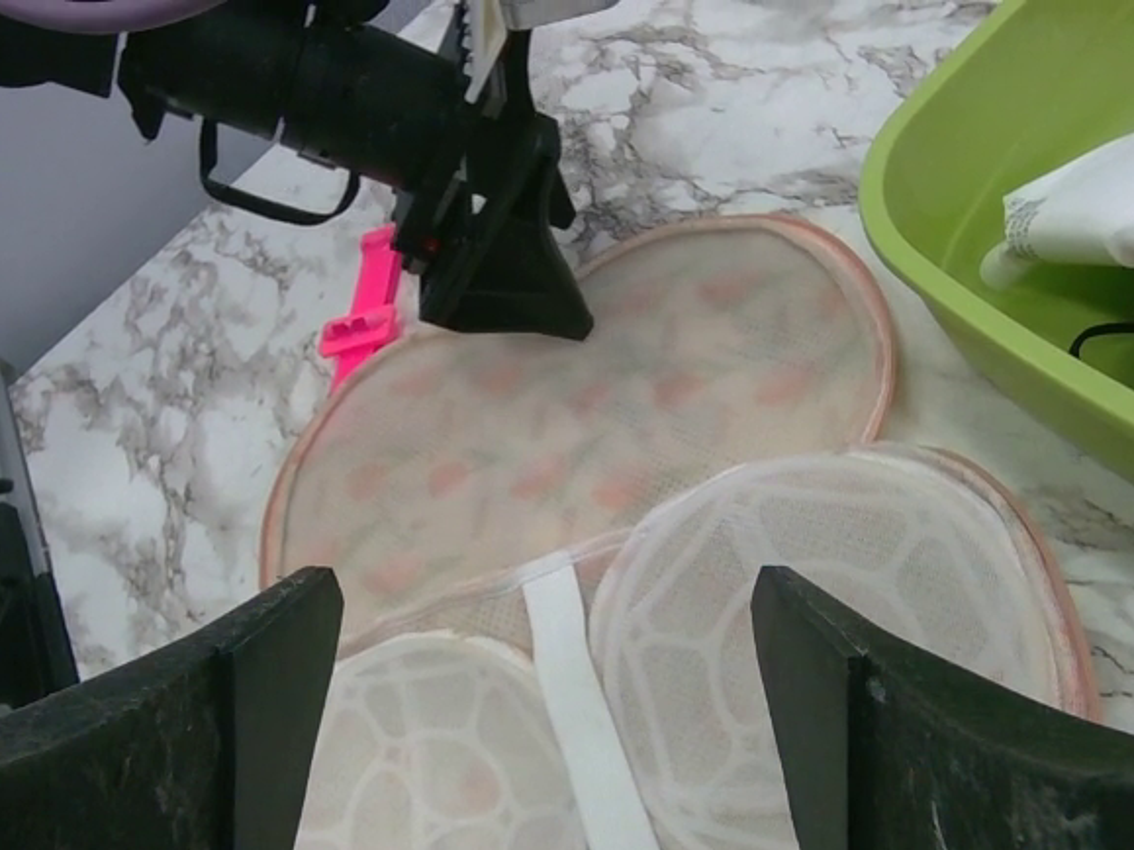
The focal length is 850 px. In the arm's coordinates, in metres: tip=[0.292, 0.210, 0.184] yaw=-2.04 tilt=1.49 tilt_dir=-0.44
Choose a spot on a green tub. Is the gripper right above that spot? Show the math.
Green tub: pixel (1060, 77)
Going straight down, the gripper lands at: (769, 802)
Offset right in the picture ≈ 0.161 m
Offset up in the picture ≈ 0.238 m
Picture right, in the arm's axes = (cos(yaw), sin(yaw)) = (cos(-2.04), sin(-2.04)) = (-0.452, -0.892)
Picture up, in the arm's axes = (-sin(yaw), cos(yaw)) = (0.892, -0.452)
Move = offset right × picture right + offset up × picture up = 0.161 × (-0.452, -0.892) + 0.238 × (0.892, -0.452) = (0.140, -0.251) m
Target = tip + move = (0.292, 0.210) + (0.140, -0.251) = (0.432, -0.041) m
Distance to move = √(0.140² + (-0.251)²) = 0.287 m
Lined up (within 0.02 m)? 0.287 ≥ 0.02, so no
